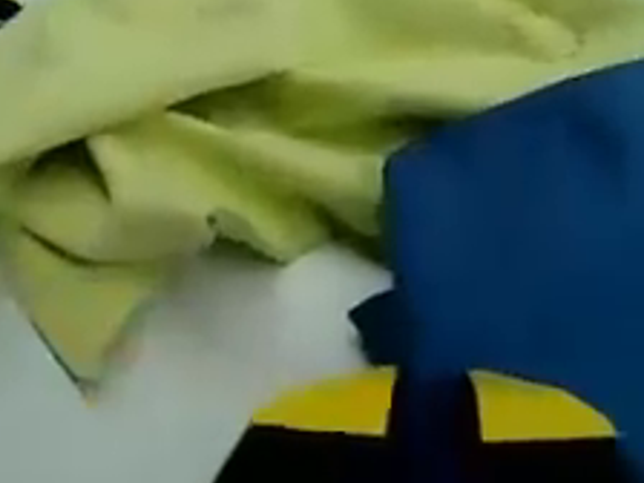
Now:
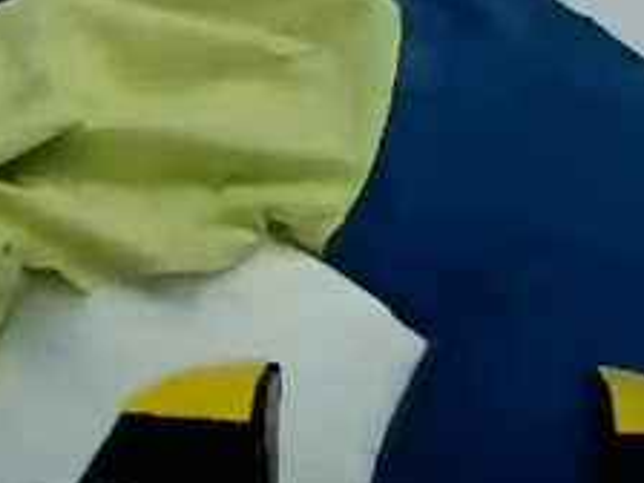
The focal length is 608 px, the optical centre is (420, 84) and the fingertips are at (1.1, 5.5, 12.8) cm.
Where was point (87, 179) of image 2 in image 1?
[292, 132]
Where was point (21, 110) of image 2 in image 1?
[232, 41]
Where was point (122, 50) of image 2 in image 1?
out of view
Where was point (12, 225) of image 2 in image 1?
[195, 170]
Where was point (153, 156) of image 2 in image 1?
[370, 120]
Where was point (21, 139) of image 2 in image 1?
[225, 73]
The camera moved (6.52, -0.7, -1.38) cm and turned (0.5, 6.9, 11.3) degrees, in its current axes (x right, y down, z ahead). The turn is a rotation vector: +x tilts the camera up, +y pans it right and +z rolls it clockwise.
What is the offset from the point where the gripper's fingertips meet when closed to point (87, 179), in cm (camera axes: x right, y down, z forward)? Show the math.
Same point in image 1: (292, 132)
Lens distortion: too large to triangulate
Estimated depth ~ 19.7 cm
Right of the camera ~ -12.2 cm
Down from the camera ~ 3.5 cm
Offset = (right, down, depth) - fingertips = (-12.2, 3.5, 19.7) - (1.1, 5.5, 12.8) = (-13.3, -2.0, 6.9) cm
Between the fingers? no
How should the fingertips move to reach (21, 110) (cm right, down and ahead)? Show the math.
Same point in image 1: (232, 41)
Lens distortion: too large to triangulate
Estimated depth ~ 19.7 cm
Right of the camera ~ -15.3 cm
Down from the camera ~ 1.0 cm
Offset = (right, down, depth) - fingertips = (-15.3, 1.0, 19.7) - (1.1, 5.5, 12.8) = (-16.4, -4.5, 6.9) cm
Between the fingers? no
